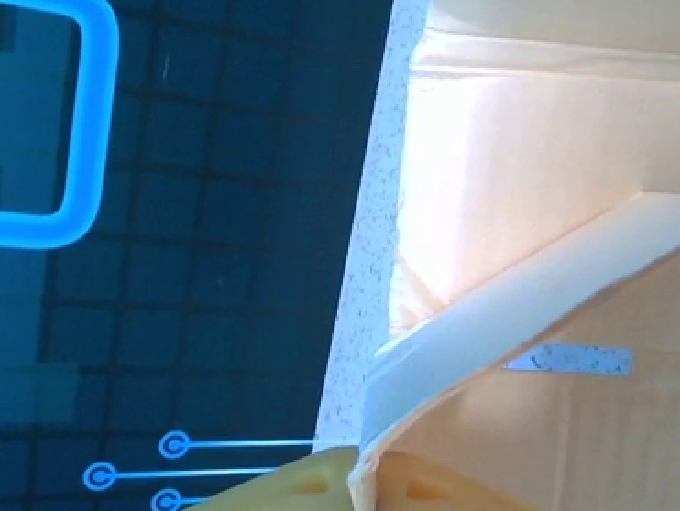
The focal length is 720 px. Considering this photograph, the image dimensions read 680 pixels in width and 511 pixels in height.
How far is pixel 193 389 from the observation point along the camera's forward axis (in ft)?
1.353

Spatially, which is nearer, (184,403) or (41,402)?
(41,402)

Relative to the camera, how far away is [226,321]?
0.408 m

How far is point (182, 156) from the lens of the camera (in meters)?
0.375

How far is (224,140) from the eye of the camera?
0.380 m

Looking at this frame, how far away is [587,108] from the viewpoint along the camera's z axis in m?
0.100

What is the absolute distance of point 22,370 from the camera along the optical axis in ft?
1.235

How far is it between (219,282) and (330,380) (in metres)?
0.091

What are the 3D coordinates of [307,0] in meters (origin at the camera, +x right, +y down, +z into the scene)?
(-0.017, -0.136, 0.375)

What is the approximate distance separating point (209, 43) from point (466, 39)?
28.9cm

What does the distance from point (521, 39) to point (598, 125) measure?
0.016m

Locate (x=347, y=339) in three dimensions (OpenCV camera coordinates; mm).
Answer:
(4, 48, 414)

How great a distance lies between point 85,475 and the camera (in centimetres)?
40.3

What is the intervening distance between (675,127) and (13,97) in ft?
1.048

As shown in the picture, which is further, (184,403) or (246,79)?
(184,403)

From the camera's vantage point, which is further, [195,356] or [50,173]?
[195,356]

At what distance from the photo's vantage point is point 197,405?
1.365ft

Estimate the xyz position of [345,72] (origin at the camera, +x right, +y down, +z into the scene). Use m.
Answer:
(0.003, -0.102, 0.393)

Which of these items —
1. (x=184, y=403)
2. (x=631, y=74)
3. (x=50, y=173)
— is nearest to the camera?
(x=631, y=74)

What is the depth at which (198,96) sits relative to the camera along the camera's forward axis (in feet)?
1.213

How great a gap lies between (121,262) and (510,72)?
0.313m

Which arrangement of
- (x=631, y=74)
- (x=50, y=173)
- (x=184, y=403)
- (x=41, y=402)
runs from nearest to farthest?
(x=631, y=74)
(x=50, y=173)
(x=41, y=402)
(x=184, y=403)
